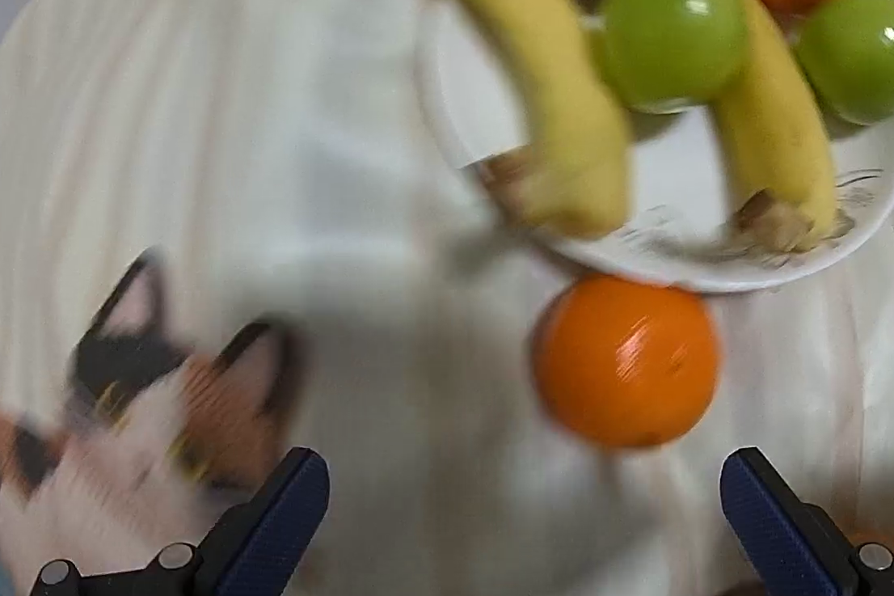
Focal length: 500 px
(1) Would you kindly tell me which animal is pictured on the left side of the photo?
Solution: It is a cat with white, black and orange-brown fur.
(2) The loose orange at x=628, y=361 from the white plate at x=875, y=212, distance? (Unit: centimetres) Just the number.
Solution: 11.6
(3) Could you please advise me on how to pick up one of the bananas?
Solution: Grip it gently around its middle, as squeezing too hard could bruise it.
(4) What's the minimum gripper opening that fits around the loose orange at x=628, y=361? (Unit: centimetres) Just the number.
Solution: 6.0
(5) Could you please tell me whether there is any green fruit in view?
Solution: Yes, there is round green fruit at the top right.
